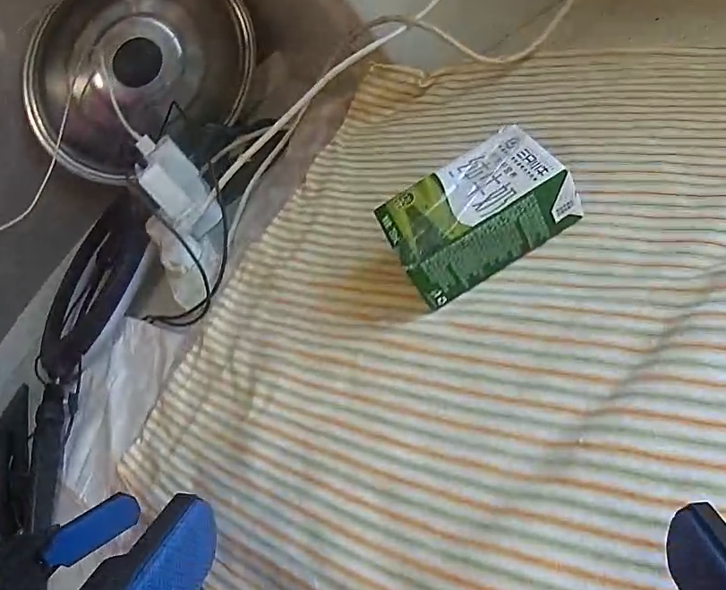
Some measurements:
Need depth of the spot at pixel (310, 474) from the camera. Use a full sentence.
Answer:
In camera coordinates, the spot at pixel (310, 474) has a depth of 295 mm.
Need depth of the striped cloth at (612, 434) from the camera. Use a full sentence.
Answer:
The camera is separated from the striped cloth at (612, 434) by 209 mm.
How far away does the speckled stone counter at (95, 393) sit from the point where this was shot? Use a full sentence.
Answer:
I don't see a speckled stone counter.
